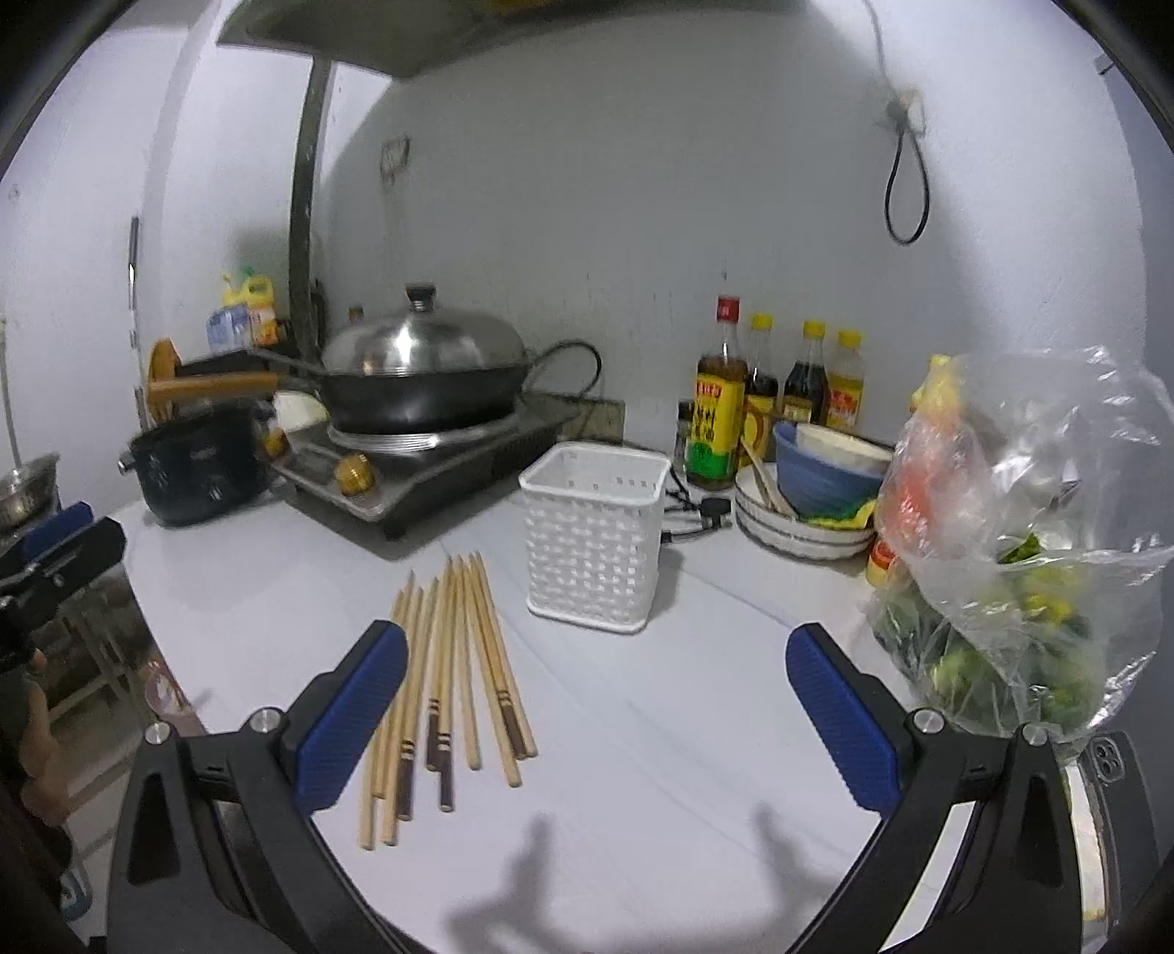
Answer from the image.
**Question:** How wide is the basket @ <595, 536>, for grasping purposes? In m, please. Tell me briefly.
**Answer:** The real width of the basket @ <595, 536> is roughly 0.10 m.

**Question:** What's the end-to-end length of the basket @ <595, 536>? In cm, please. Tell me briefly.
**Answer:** The estimate for the length of the basket @ <595, 536> is 16 cm.

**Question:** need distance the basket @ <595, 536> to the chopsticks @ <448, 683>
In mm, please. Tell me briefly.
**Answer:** Measured in 3D, the distance from the basket @ <595, 536> to the chopsticks @ <448, 683> is 147 mm.

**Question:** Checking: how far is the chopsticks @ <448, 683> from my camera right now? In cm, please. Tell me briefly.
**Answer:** In this image, the depth of the chopsticks @ <448, 683> is roughly 28 cm.

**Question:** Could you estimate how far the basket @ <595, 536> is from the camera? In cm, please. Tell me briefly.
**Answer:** In camera coordinates, the basket @ <595, 536> has a depth of 31 cm.

